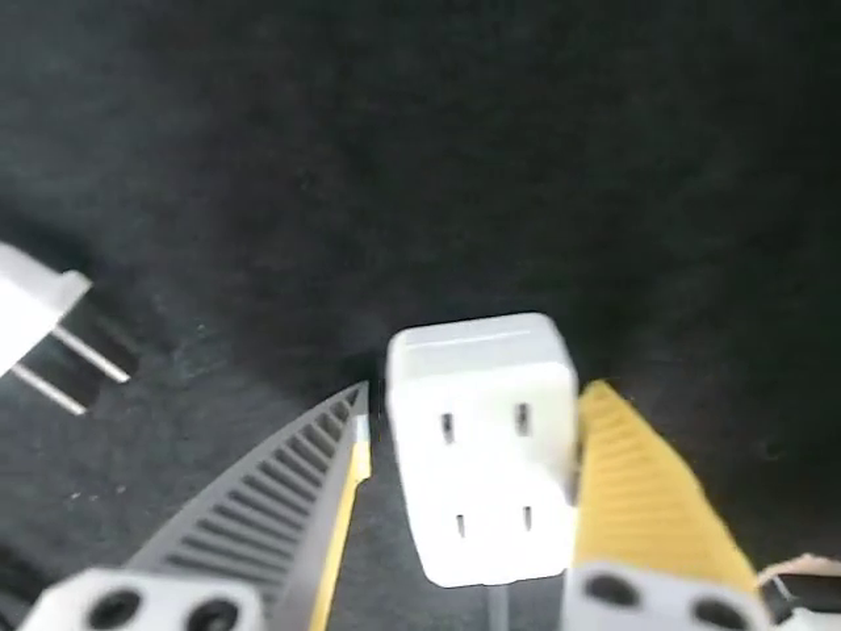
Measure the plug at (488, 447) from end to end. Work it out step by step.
Physical size ≈ 4.8 cm
Edges: (472, 321), (507, 583)
Size in the image = √((507 − 472)² + (583 − 321)²) = 264 px
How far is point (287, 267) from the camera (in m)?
0.109
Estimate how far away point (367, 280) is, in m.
0.110
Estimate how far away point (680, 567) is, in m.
0.076
